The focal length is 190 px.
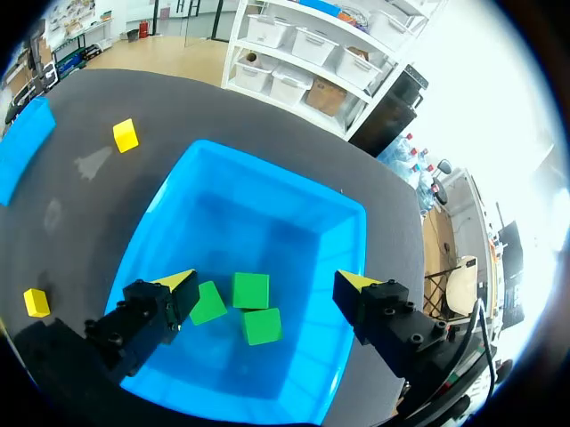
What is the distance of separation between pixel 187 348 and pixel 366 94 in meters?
1.45

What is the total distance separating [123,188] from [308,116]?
139.0 cm

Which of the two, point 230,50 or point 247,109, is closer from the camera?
point 247,109

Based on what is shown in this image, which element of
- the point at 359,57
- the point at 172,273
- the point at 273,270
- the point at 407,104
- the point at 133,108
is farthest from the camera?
the point at 407,104

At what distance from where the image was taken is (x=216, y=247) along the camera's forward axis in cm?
18.0

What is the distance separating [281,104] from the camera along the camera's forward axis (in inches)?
50.99

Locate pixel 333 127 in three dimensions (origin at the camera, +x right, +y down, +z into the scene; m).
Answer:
(0.466, -0.634, 1.334)

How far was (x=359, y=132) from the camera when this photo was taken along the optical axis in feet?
4.34

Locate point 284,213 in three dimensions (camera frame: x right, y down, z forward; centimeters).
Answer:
(1.1, 0.6, 19.9)

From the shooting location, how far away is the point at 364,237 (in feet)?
0.50

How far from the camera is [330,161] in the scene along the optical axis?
291mm

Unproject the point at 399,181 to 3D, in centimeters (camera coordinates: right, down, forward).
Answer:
(27.4, -6.0, 34.4)

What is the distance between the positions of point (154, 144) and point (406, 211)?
451 millimetres

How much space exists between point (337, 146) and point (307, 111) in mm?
1207

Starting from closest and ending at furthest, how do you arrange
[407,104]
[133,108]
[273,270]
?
[273,270] → [133,108] → [407,104]

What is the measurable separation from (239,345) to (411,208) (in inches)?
15.47

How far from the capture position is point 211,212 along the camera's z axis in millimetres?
194

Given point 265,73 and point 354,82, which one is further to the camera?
point 265,73

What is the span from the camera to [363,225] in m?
0.16

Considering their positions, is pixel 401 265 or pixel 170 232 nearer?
pixel 170 232

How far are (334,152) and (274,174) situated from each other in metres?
0.19

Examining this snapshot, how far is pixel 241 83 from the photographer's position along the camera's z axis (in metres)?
1.23

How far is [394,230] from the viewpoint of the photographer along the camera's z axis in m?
0.28
